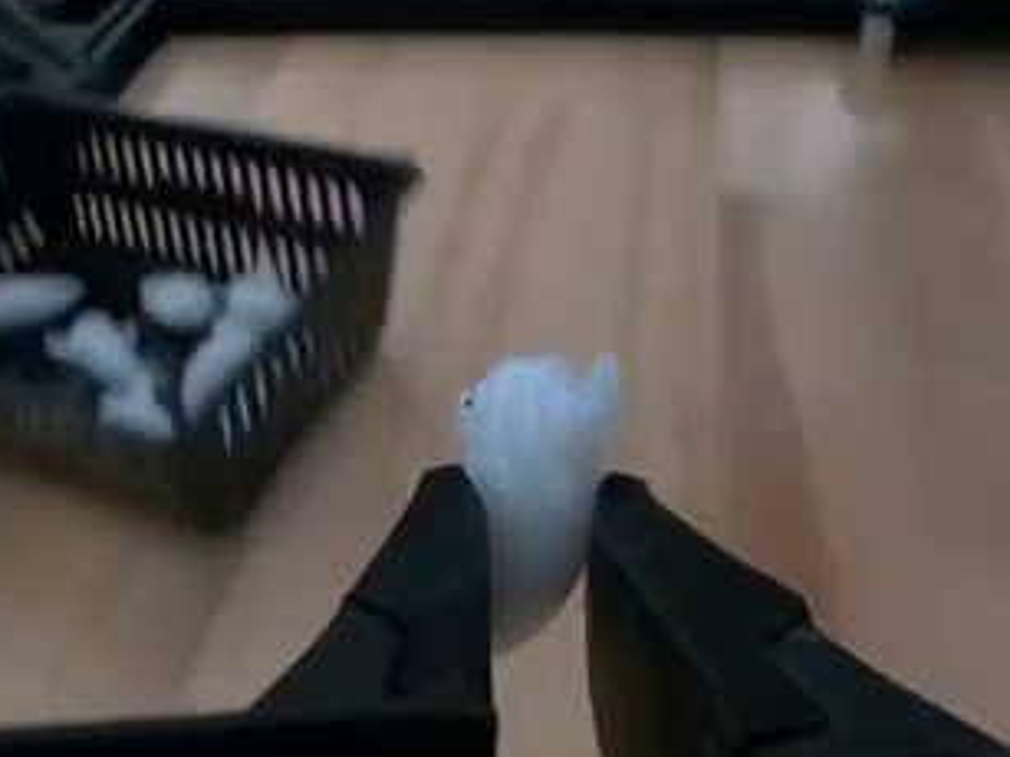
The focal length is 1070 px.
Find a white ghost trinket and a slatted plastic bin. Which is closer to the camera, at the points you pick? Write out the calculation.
White ghost trinket: at (534, 409), depth ≈ 10.7 cm
Slatted plastic bin: at (97, 192), depth ≈ 34.7 cm
Depths: 10.7 < 34.7
Answer: white ghost trinket
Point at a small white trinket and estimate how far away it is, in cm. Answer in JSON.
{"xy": [21, 301], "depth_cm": 32.4}
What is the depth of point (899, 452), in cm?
27.1
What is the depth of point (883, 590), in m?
0.241
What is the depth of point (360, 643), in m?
0.070
